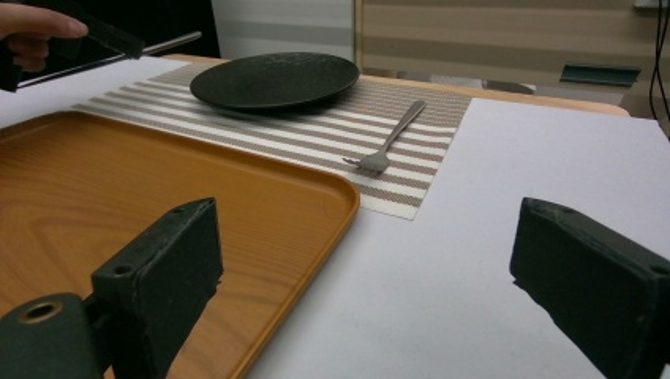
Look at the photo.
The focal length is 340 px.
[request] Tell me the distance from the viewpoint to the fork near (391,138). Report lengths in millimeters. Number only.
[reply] 319
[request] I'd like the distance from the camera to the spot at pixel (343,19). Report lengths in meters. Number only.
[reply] 1.430
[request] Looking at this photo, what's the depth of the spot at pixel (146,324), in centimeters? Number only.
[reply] 6.1
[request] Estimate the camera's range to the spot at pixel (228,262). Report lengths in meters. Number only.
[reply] 0.201
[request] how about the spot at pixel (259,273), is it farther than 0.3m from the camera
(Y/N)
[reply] N
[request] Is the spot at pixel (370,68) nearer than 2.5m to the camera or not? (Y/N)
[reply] Y
